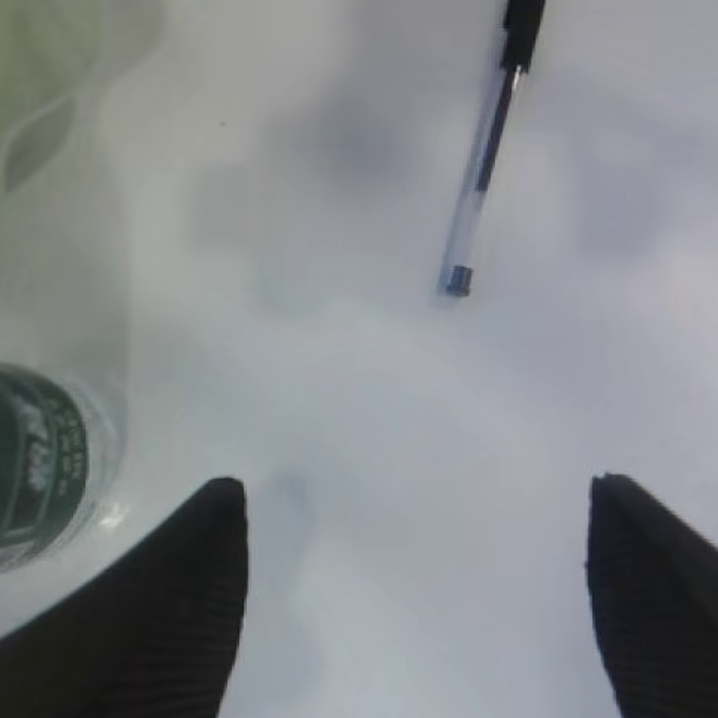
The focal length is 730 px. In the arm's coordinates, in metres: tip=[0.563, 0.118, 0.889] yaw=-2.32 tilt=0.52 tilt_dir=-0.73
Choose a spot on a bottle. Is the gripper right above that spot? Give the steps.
Bottle: at (21, 452)
Spot straight below the gripper: (414, 488)
Error right in the image ≈ -0.094 m
Error up in the image ≈ 0.011 m
Image right, in the arm's axes = (cos(yaw), sin(yaw)) = (cos(-2.32), sin(-2.32)) = (-0.681, -0.732)
Image up, in the arm's axes = (-sin(yaw), cos(yaw)) = (0.732, -0.681)
Move = error right * image right + error up * image up = -0.094 * (-0.681, -0.732) + 0.011 * (0.732, -0.681) = (0.072, 0.061) m
Goal = tip + move = (0.563, 0.118) + (0.072, 0.061) = (0.635, 0.179) m
Length of the move = sqrt(0.072^2 + 0.061^2) = 0.094 m
Lined up (within 0.02 m)? 0.094 >= 0.02, so no
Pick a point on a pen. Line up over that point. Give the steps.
Pen: at (464, 225)
Spot straight below the gripper: (414, 488)
Error right in the image ≈ 0.017 m
Error up in the image ≈ 0.089 m
Image right, in the arm's axes = (cos(yaw), sin(yaw)) = (cos(-2.32), sin(-2.32)) = (-0.681, -0.732)
Image up, in the arm's axes = (-sin(yaw), cos(yaw)) = (0.732, -0.681)
Move = error right * image right + error up * image up = 0.017 * (-0.681, -0.732) + 0.089 * (0.732, -0.681) = (0.054, -0.073) m
Goal = tip + move = (0.563, 0.118) + (0.054, -0.073) = (0.617, 0.045) m
Length of the move = sqrt(0.054^2 + (-0.073)^2) = 0.091 m
Lined up before moving (within 0.02 m)? 0.091 >= 0.02, so no
